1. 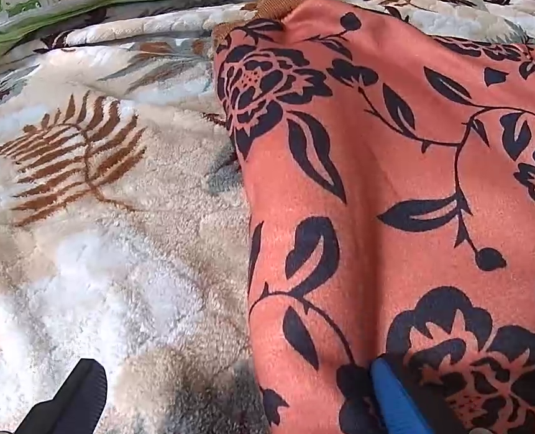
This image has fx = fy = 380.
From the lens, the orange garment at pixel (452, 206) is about 12.8 centimetres away.
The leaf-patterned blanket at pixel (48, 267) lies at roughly 17.0 centimetres from the camera.
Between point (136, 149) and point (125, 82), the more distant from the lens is point (125, 82).
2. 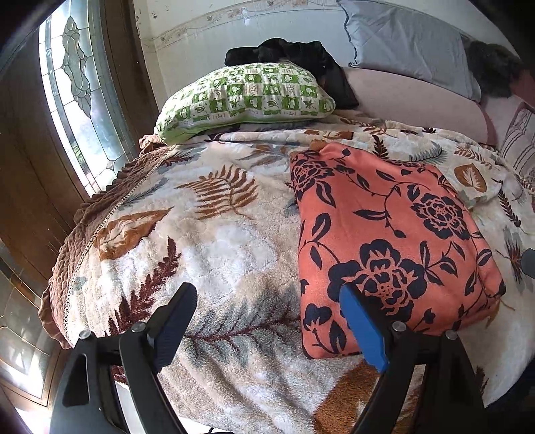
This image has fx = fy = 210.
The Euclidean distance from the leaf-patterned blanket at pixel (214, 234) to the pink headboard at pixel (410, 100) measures 72.4 centimetres.
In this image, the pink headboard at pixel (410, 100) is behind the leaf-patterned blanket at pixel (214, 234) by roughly 20.6 centimetres.
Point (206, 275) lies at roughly 20.6 centimetres from the camera.
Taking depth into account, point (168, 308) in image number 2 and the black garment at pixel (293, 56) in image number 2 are 74.0 centimetres apart.
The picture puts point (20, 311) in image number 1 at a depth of 15.2 centimetres.
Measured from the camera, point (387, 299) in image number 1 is 10.9 centimetres away.
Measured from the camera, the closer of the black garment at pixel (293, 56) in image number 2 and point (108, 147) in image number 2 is the black garment at pixel (293, 56) in image number 2.
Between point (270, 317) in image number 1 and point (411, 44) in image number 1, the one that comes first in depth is point (270, 317) in image number 1.
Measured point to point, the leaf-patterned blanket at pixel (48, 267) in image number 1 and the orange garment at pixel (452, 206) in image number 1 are 18.5 centimetres apart.
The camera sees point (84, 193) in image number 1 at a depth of 20.7 centimetres.
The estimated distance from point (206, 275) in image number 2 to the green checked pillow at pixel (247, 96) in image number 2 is 45.1 centimetres.
